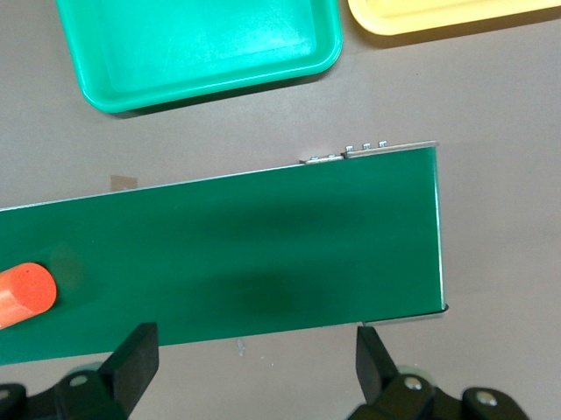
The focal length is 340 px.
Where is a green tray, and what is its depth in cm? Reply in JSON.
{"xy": [143, 52], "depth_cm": 33.6}
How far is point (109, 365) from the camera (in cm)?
11.5
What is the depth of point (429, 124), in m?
0.343
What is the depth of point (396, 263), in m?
0.299
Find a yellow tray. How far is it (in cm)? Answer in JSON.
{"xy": [380, 17], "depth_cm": 32.1}
